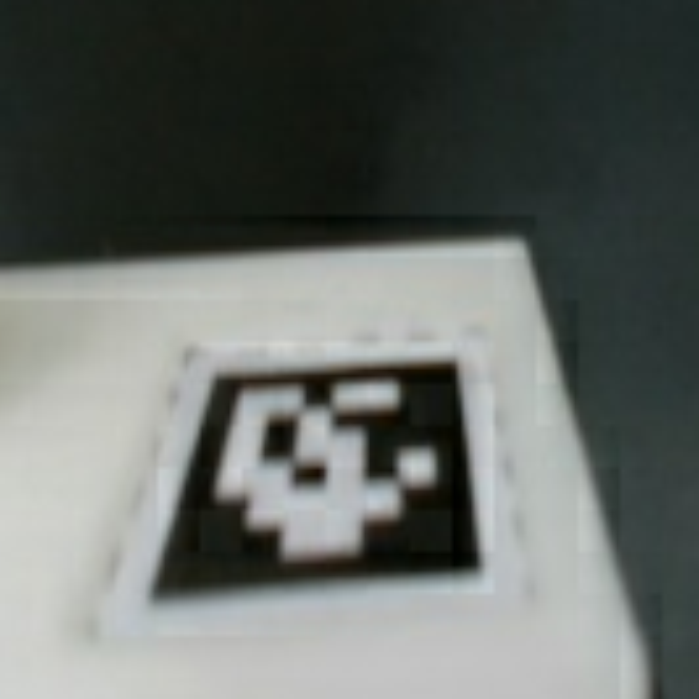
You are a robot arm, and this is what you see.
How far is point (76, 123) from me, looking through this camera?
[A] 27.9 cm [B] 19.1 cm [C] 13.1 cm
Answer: [C]
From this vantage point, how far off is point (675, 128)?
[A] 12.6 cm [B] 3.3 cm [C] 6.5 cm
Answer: [A]
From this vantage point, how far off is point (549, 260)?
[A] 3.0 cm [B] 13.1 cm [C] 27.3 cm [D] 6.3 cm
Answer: [B]
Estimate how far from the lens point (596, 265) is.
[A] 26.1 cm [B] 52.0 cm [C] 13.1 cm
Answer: [C]
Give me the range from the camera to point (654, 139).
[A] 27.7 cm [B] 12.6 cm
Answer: [B]
